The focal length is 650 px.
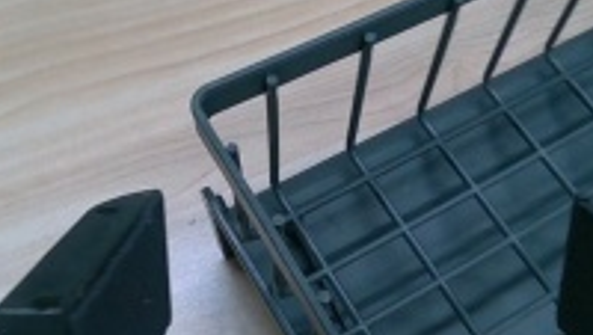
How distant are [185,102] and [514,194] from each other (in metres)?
0.134

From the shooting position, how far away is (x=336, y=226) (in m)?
0.222

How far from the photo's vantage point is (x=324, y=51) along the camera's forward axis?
15.9 centimetres

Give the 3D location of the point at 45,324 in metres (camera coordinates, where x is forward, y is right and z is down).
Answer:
(0.070, -0.027, 0.017)

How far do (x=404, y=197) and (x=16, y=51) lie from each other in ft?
0.573

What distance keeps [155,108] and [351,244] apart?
10.2 centimetres

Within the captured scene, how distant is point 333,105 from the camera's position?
26.9cm

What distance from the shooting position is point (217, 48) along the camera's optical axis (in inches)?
11.03

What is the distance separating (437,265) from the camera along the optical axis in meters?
0.218

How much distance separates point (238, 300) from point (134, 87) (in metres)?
0.102

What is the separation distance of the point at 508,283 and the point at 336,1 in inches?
5.85

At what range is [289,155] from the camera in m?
0.257

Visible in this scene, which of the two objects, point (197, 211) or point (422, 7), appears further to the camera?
point (197, 211)

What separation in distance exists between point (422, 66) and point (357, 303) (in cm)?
11.8

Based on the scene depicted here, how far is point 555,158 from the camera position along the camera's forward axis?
0.776 feet

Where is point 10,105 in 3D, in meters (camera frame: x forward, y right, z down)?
(0.264, -0.116, -0.025)

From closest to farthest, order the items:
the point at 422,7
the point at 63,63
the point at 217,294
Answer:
the point at 422,7 < the point at 217,294 < the point at 63,63

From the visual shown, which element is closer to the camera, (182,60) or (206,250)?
(206,250)

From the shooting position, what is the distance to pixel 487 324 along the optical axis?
0.210 metres

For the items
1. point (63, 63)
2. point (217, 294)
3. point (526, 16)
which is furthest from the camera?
point (526, 16)

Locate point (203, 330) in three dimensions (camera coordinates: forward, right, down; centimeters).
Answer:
(22.3, -3.3, 5.7)

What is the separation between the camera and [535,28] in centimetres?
29.2

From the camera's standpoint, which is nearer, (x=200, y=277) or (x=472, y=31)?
(x=200, y=277)
